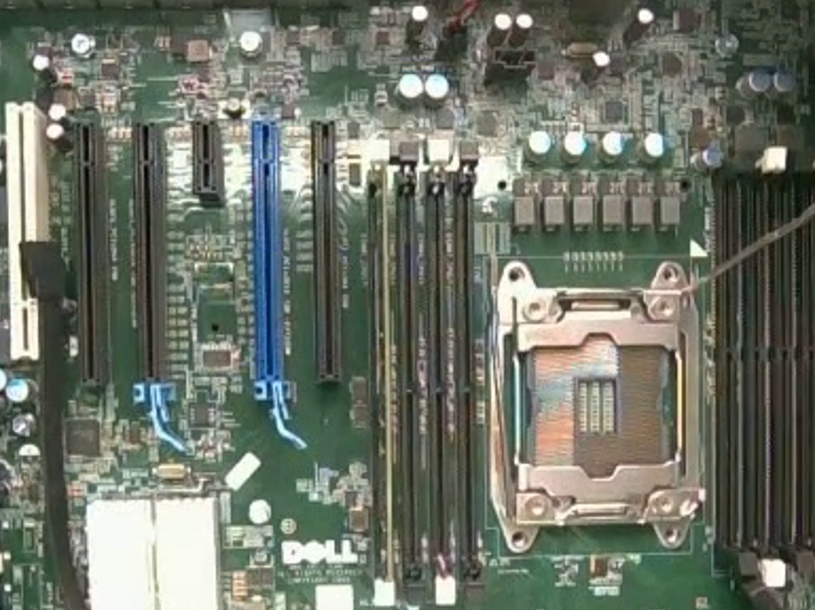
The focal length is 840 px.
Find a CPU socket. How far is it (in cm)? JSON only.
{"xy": [595, 369], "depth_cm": 29.9}
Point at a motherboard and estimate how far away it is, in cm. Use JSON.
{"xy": [407, 411], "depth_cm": 29.8}
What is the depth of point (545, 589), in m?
0.304
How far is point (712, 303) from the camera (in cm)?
30.4
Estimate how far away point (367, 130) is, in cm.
29.7
